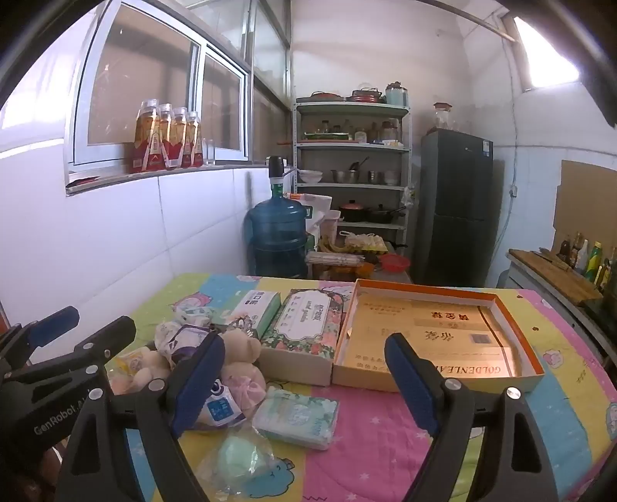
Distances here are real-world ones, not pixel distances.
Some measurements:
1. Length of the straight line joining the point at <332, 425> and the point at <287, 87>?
2589 mm or so.
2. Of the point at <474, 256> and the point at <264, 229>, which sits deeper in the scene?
The point at <474, 256> is the more distant one.
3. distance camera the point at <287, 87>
Depth: 1849 mm.
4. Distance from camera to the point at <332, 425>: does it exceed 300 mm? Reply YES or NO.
NO
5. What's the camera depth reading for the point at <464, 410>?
The point at <464, 410> sits about 53 mm away.
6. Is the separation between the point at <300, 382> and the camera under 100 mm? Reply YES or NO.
NO
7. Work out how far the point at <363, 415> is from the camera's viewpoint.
Approximately 213 mm.
